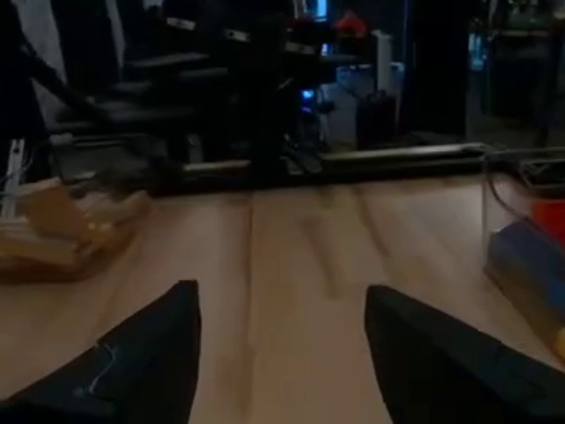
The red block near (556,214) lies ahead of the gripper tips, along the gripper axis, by 0.305 metres.
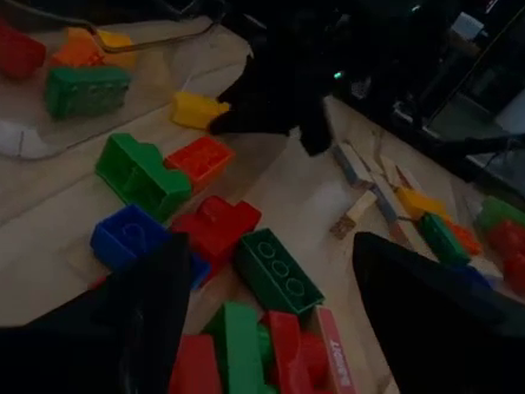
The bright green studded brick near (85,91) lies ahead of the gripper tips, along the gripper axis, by 0.217 metres.
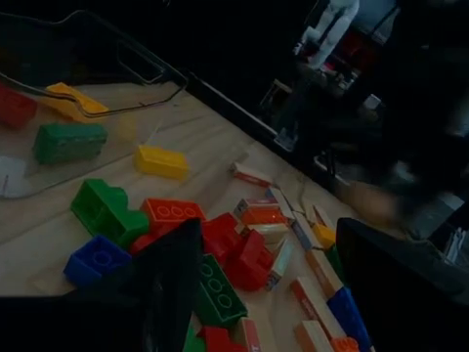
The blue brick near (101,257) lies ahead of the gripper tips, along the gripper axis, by 0.110 metres.
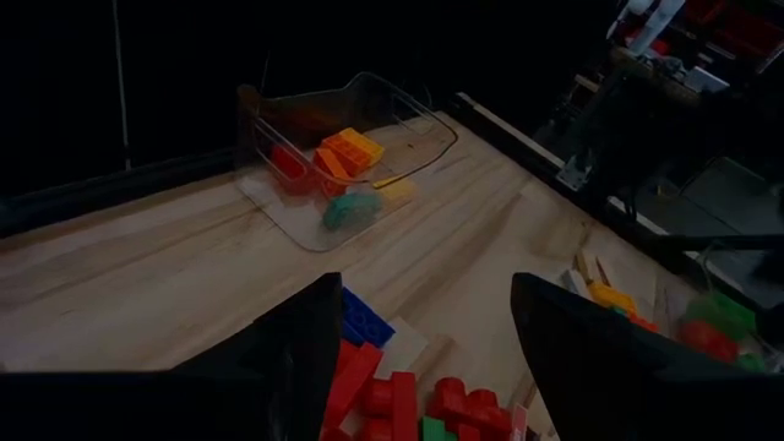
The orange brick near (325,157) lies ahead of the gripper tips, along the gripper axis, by 0.412 metres.
